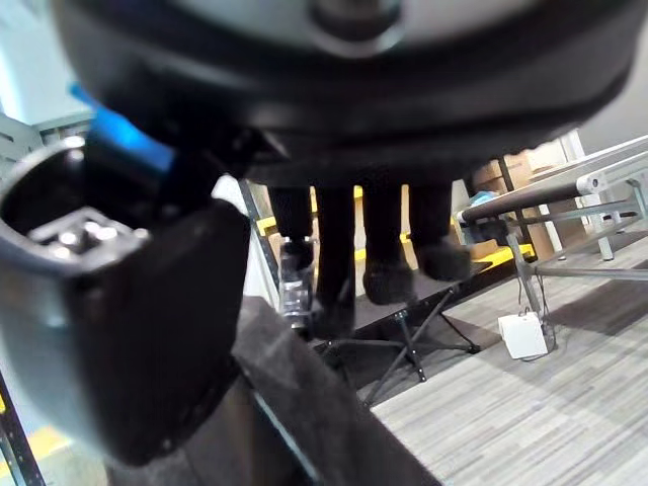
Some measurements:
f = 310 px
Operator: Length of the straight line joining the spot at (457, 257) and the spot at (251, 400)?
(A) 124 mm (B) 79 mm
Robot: (B) 79 mm
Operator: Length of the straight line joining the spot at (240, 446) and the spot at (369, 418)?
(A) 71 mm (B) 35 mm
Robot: (B) 35 mm
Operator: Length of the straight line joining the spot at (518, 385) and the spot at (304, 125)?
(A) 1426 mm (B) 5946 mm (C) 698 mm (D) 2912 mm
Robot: (A) 1426 mm
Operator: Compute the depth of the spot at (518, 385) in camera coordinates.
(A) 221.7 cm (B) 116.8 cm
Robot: (B) 116.8 cm
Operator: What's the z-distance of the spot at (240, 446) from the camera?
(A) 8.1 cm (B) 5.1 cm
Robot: (A) 8.1 cm
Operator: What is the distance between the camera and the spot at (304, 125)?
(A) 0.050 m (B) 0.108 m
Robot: (A) 0.050 m
